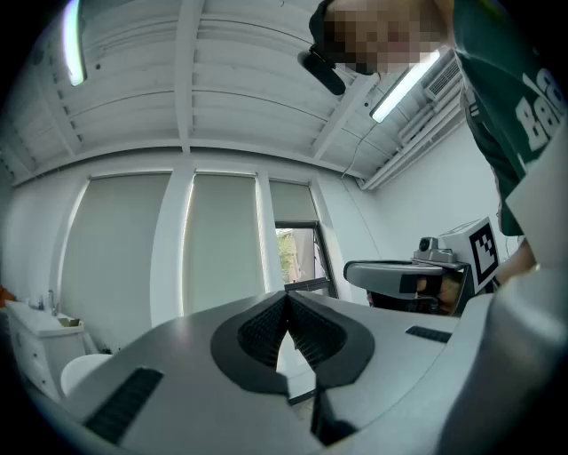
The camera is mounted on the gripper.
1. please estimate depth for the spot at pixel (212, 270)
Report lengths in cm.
about 107.0 cm
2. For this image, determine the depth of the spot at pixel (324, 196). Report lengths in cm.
about 169.0 cm
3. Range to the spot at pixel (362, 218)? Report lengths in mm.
about 1849 mm
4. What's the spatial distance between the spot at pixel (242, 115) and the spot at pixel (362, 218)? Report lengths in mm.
about 2038 mm
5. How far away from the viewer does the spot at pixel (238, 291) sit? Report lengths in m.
about 1.084 m
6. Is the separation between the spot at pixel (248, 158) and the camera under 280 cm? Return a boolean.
true
